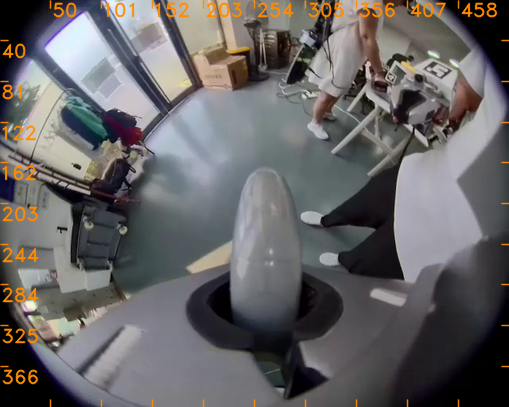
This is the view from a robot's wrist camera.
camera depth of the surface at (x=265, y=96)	1.401 m
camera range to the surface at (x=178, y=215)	1.115 m
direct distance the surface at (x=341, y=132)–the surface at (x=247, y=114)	1.188 m
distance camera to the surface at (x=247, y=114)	1.330 m
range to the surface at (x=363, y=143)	1.117 m
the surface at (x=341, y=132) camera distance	1.172 m
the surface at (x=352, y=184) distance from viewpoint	1.030 m
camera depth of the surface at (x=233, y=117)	1.341 m
